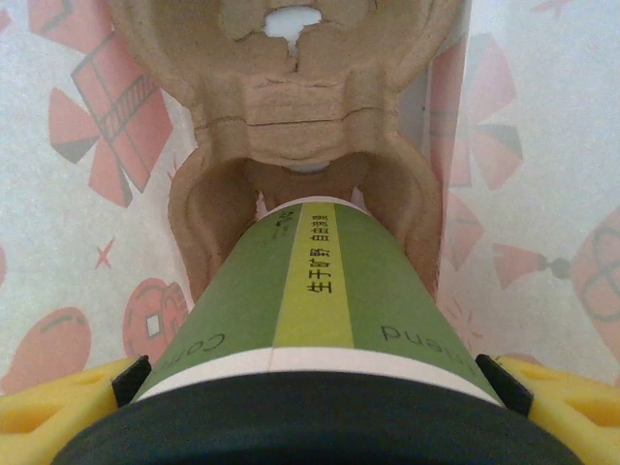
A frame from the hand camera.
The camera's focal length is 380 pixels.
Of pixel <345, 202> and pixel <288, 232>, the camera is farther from pixel <345, 202>.
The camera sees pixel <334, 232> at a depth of 104 mm.
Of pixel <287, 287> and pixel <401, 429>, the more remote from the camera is pixel <287, 287>.
